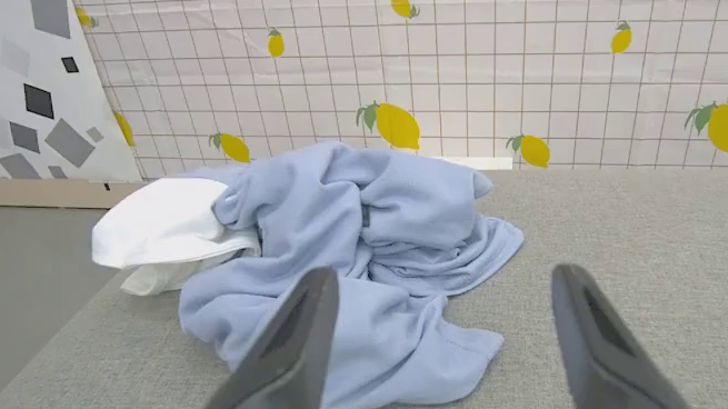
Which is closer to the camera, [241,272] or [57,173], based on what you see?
[241,272]

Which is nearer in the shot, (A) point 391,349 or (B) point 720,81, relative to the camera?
(A) point 391,349

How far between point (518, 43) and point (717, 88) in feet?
1.111

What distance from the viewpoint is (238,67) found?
40.82 inches

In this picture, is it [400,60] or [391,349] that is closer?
[391,349]

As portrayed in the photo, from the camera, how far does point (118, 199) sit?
1258 millimetres

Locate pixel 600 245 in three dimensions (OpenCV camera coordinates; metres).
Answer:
(0.161, 0.027, 0.352)

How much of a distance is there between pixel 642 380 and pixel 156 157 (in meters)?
1.216

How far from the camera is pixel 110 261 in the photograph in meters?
0.342

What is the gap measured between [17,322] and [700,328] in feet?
3.538

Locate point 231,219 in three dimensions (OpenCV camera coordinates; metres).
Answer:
(-0.078, 0.009, 0.335)

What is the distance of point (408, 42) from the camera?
94.1 centimetres

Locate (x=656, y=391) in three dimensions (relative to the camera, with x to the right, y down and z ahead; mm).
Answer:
(41, 26, 70)

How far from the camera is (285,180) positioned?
305 millimetres

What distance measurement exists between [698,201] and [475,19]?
1.935 ft

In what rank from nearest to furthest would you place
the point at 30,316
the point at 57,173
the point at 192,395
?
the point at 192,395 < the point at 30,316 < the point at 57,173

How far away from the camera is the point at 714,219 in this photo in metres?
0.365

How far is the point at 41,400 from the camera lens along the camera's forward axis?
1.066 feet

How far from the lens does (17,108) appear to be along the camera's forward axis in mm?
1197

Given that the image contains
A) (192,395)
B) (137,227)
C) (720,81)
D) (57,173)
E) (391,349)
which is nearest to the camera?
(391,349)

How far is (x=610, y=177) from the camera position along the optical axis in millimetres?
456

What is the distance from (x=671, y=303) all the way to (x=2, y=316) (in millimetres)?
1105

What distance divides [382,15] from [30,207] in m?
0.972
